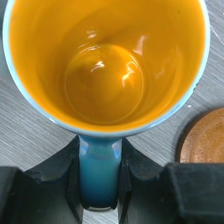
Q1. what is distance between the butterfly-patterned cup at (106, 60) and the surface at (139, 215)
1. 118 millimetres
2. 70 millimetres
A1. 1

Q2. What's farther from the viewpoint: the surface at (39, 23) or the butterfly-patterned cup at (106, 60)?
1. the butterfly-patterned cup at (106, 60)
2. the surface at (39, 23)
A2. 1

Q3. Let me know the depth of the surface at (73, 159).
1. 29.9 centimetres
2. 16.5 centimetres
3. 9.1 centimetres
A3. 3

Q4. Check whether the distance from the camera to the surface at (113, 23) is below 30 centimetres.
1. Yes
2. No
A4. 1

